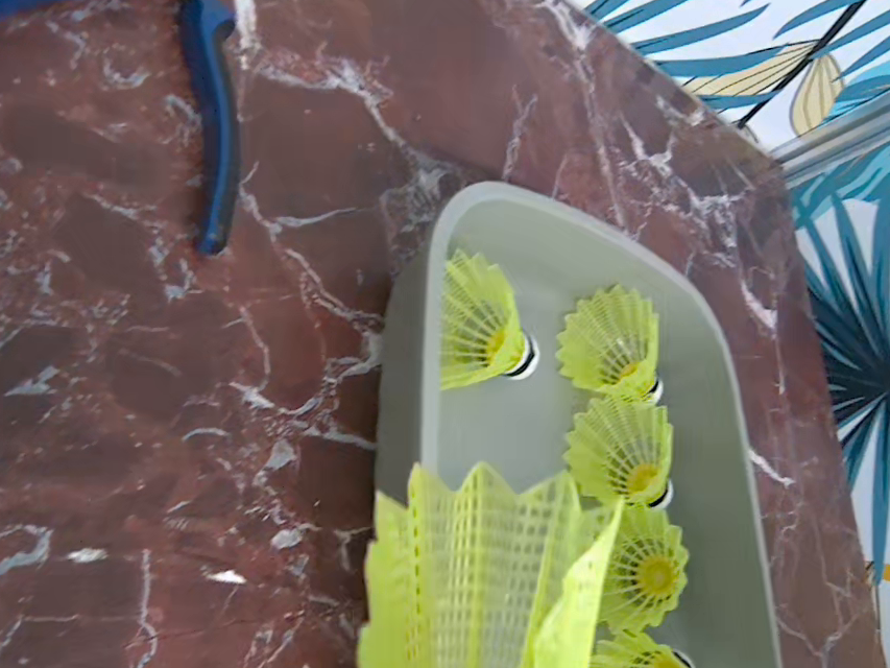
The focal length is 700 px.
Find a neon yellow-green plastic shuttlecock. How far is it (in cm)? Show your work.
Location: (612, 323)
Endpoints: (606, 394), (610, 287)
Span in the image = sqrt((610 - 606)**2 + (394 - 287)**2) = 107 px
Real span ~ 6.2 cm
Distance from the camera = focal length * real span / span in the image = 700 * 6.2 / 107 = 40.6 cm
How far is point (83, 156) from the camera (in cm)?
27.0
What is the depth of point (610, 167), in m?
0.539
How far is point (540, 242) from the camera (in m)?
0.384
